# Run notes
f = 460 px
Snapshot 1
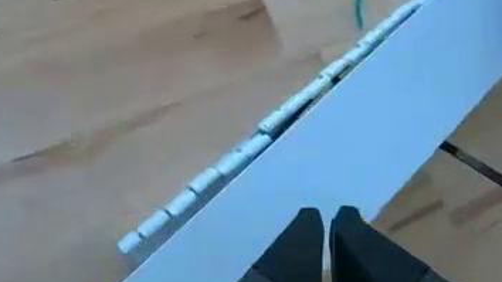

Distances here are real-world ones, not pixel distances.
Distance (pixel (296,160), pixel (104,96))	12.1 centimetres
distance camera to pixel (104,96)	24.2 centimetres
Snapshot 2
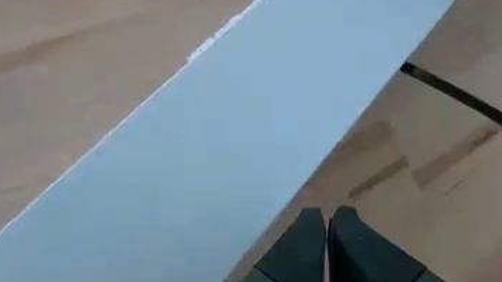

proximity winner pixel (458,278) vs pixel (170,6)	Pixel (170,6)
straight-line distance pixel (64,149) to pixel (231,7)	9.5 centimetres
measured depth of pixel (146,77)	18.9 centimetres
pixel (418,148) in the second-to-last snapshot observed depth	18.6 centimetres
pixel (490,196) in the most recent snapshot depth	25.7 centimetres
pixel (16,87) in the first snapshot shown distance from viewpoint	23.3 centimetres
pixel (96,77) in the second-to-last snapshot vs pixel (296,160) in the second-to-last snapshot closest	Pixel (296,160) in the second-to-last snapshot
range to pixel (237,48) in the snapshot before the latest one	26.3 centimetres
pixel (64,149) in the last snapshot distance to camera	17.2 centimetres
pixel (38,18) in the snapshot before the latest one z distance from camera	24.2 centimetres
